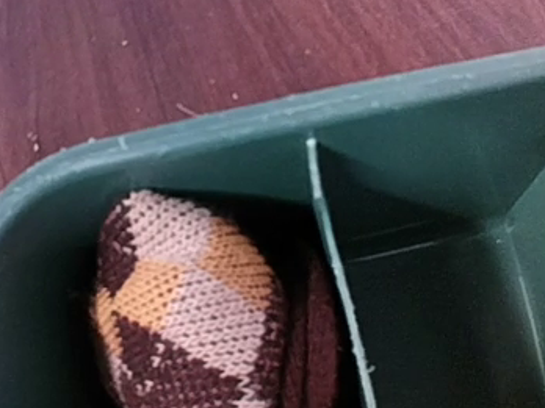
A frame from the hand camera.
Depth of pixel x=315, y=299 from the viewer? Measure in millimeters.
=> 92 mm
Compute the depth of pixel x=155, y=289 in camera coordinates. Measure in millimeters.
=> 84 mm
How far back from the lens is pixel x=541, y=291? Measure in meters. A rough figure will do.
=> 0.14 m
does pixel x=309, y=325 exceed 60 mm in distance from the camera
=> Yes
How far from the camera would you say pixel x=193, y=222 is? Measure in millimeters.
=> 89 mm
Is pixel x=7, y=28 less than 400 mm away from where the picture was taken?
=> Yes
